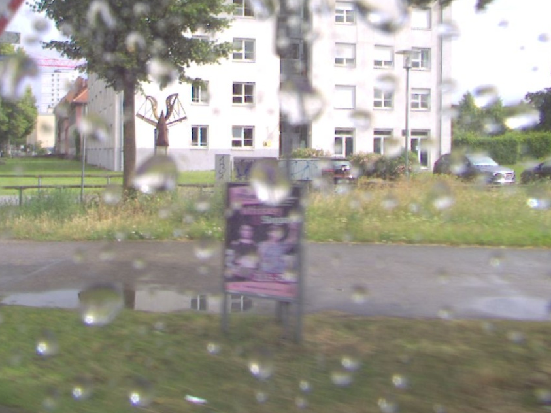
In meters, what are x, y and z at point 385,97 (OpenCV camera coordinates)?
(7.55, -7.30, 44.93)

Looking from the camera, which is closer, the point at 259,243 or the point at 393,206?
the point at 259,243

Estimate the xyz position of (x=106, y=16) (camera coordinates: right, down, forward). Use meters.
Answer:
(-3.24, -3.51, 11.81)

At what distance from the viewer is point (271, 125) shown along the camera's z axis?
136ft

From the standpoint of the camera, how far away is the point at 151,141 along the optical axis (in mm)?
38811

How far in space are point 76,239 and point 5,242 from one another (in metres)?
1.21

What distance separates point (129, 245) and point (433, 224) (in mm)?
5228

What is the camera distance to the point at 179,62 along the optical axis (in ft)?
47.7

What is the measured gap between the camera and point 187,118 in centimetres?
3937

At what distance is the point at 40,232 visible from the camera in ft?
36.6

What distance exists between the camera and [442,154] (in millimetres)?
46187

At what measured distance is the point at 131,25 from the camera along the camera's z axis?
12.1 m

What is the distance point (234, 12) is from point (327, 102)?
29309 millimetres

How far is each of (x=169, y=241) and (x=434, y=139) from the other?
37.8 metres

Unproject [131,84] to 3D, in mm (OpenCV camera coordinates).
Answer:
(-3204, -2603, 13890)

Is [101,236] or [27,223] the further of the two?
[27,223]

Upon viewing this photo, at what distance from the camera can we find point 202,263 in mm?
8715

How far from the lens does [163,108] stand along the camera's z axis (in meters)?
38.9

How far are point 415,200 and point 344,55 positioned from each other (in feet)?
105

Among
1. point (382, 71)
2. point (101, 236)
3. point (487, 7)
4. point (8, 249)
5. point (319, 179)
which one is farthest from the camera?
point (382, 71)

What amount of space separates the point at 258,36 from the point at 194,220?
30.9m

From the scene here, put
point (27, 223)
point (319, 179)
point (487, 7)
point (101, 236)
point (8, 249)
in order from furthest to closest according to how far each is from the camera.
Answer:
point (319, 179) → point (27, 223) → point (101, 236) → point (8, 249) → point (487, 7)

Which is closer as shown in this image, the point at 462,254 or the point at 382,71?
the point at 462,254
